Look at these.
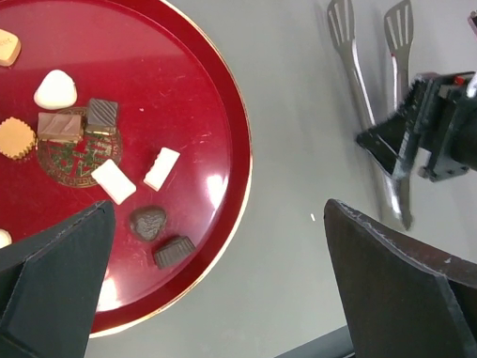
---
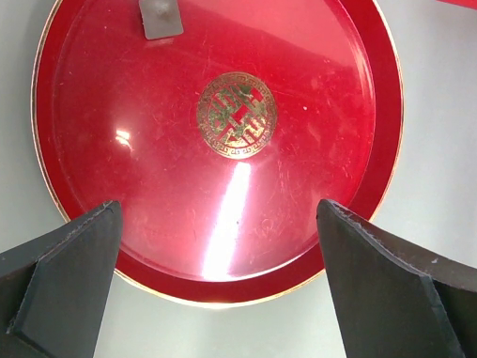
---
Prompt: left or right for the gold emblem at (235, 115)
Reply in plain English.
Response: Right, no doubt.

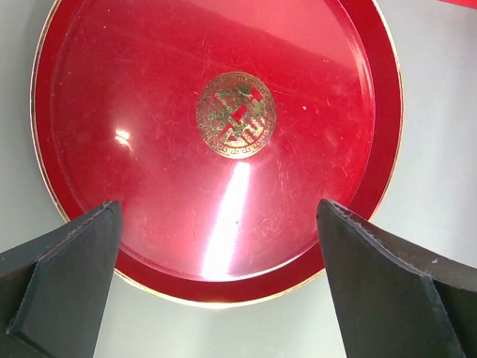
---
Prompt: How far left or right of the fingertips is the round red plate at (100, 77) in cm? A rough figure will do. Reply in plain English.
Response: Estimate: 9 centimeters left.

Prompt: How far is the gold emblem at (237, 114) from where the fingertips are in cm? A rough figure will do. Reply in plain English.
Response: Around 16 centimeters, I'd say.

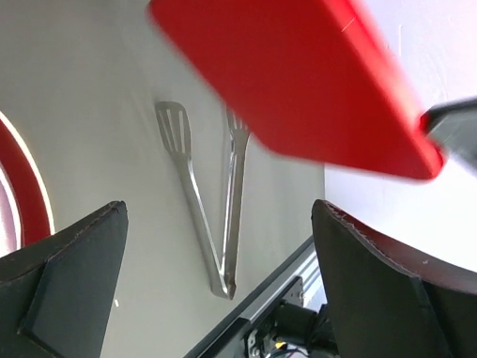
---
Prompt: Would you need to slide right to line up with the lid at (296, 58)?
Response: Yes

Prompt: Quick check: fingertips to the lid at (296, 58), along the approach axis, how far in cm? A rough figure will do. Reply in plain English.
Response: Approximately 10 centimeters.

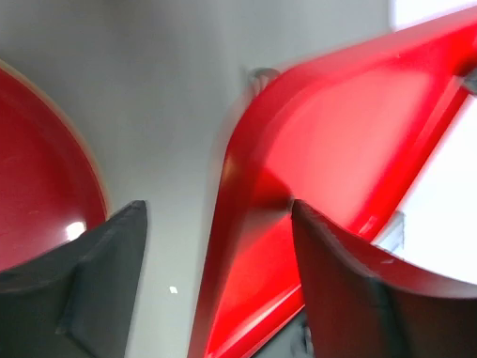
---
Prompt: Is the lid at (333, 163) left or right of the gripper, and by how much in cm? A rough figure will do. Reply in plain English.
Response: Roughly 5 centimeters right for the lid at (333, 163).

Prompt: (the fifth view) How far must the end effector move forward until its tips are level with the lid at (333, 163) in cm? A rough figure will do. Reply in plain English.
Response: About 3 centimeters along the axis.

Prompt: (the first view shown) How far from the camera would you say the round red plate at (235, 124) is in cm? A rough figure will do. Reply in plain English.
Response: Estimated at 36 centimeters.

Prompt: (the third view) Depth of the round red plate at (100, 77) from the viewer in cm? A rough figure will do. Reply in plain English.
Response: That's 27 centimeters.

